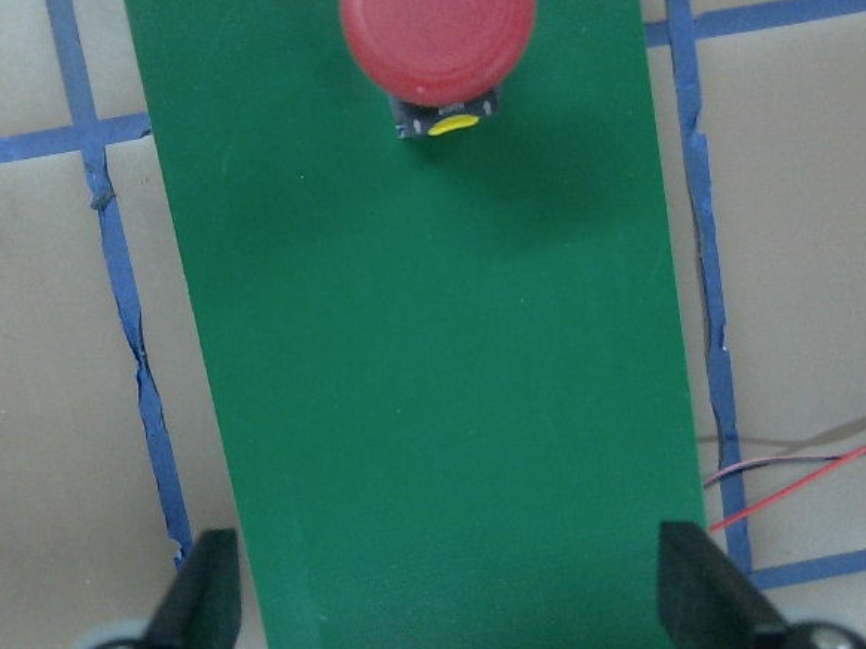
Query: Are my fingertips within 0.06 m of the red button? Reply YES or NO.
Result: NO
